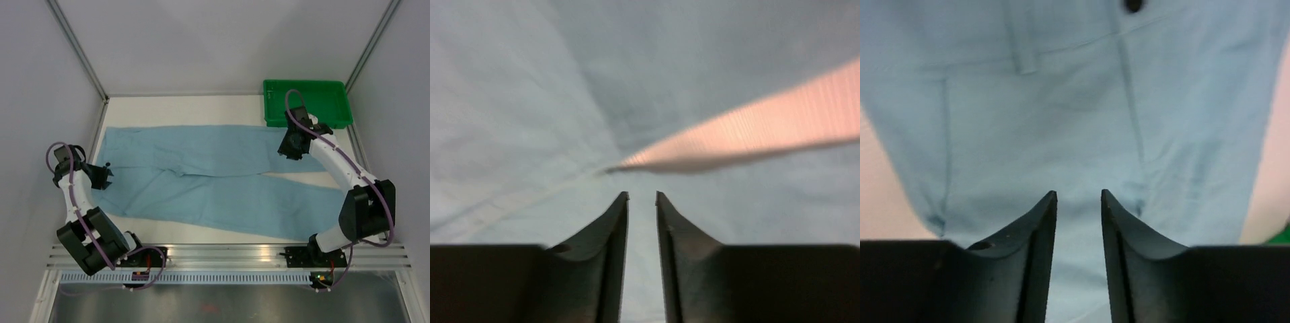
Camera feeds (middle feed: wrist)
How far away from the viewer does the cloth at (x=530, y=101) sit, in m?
approximately 0.261m
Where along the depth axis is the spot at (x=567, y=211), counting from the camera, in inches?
approximately 12.0in
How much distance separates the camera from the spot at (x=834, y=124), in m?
approximately 0.225m
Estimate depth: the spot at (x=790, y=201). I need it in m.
approximately 0.258m
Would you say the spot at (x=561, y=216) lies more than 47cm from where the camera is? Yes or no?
no
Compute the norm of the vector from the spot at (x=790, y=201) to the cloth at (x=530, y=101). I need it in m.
approximately 0.275m
